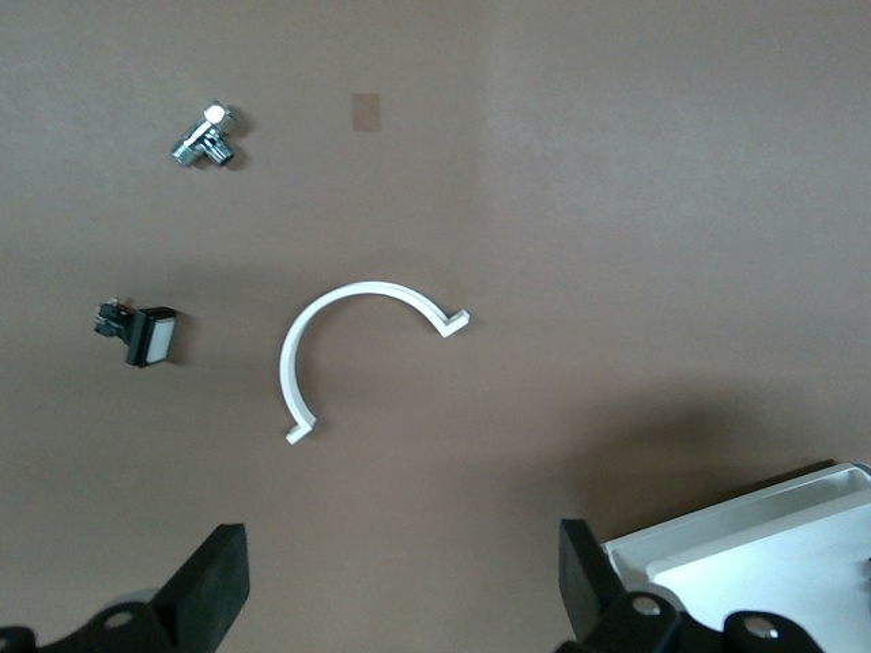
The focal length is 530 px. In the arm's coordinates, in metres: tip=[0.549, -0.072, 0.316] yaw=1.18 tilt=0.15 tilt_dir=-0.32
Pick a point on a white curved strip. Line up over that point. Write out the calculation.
White curved strip: at (445, 325)
Spot straight below the gripper: (424, 318)
Offset right in the image ≈ 0.018 m
Offset up in the image ≈ -0.002 m
Image right, in the arm's axes = (cos(yaw), sin(yaw)) = (cos(1.18), sin(1.18)) = (0.381, 0.925)
Image up, in the arm's axes = (-sin(yaw), cos(yaw)) = (-0.925, 0.381)
Move = offset right × image right + offset up × image up = 0.018 × (0.381, 0.925) + (-0.002) × (-0.925, 0.381) = (0.009, 0.016) m
Goal = tip + move = (0.549, -0.072) + (0.009, 0.016) = (0.558, -0.056) m
Distance to move = √(0.009² + 0.016²) = 0.018 m
Lined up before the move (within 0.02 m)? 0.018 < 0.02, so yes
